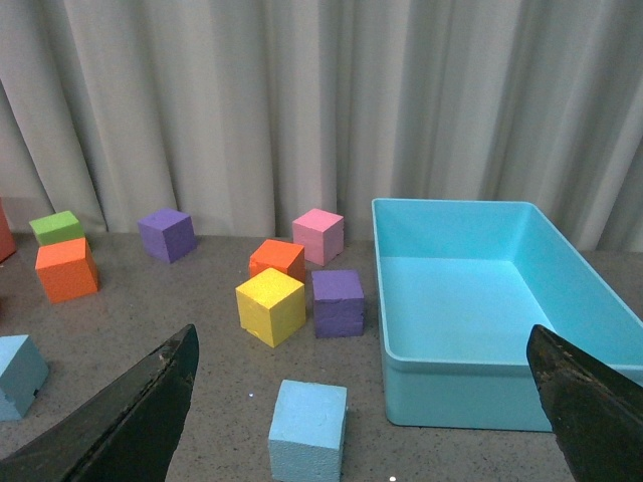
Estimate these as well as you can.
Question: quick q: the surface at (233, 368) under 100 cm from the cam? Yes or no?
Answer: yes

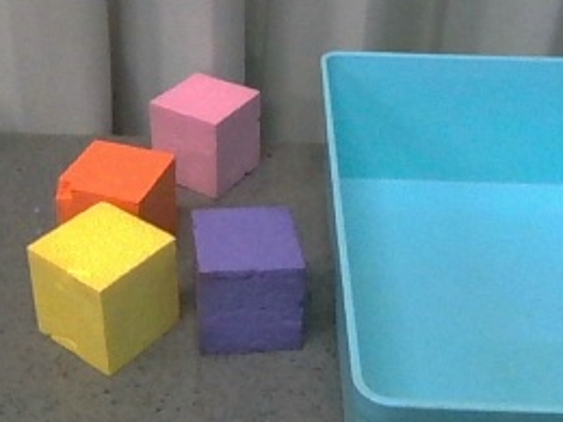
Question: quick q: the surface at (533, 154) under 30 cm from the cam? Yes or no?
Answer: no

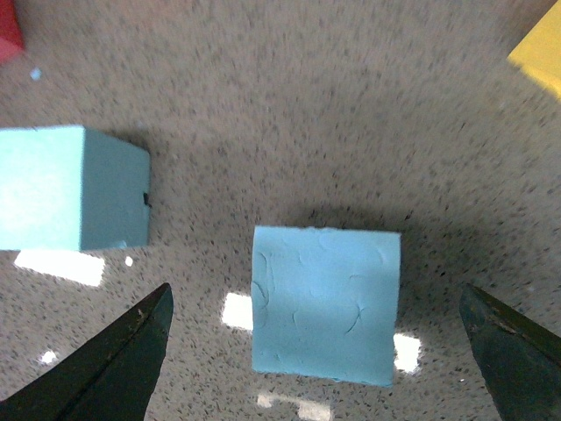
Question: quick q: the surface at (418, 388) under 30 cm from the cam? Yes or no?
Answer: yes

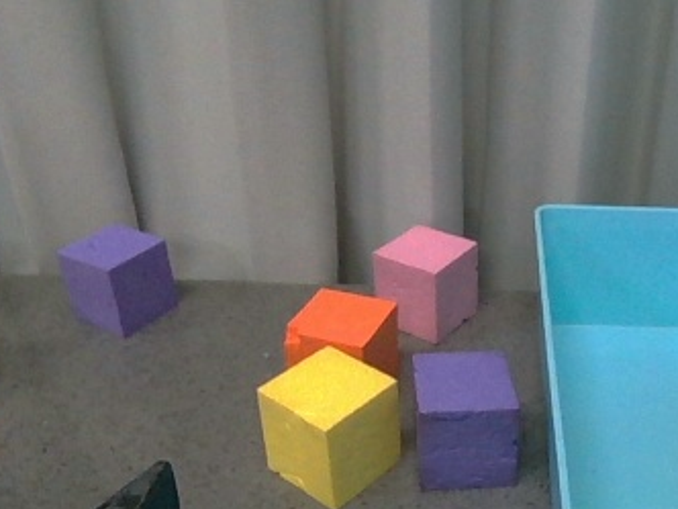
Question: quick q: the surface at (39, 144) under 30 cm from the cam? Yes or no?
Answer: no

